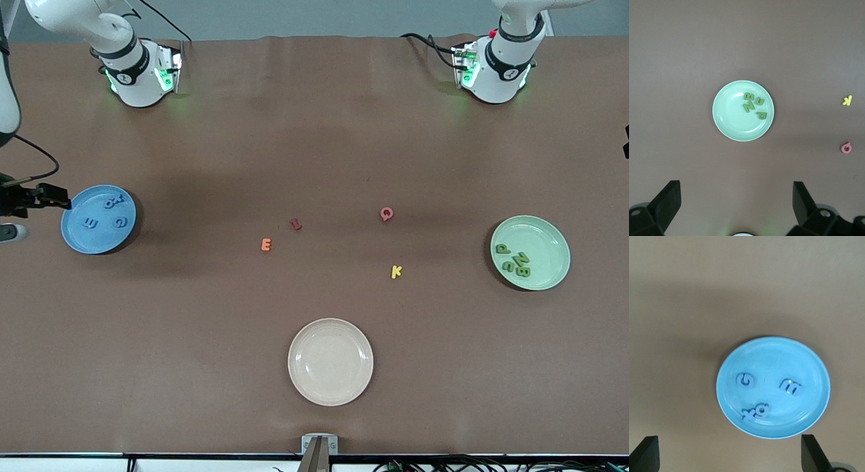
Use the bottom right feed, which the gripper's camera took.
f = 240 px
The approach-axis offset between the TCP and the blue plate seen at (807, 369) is 259 mm.
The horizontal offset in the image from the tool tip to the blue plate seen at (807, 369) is 120 mm right.
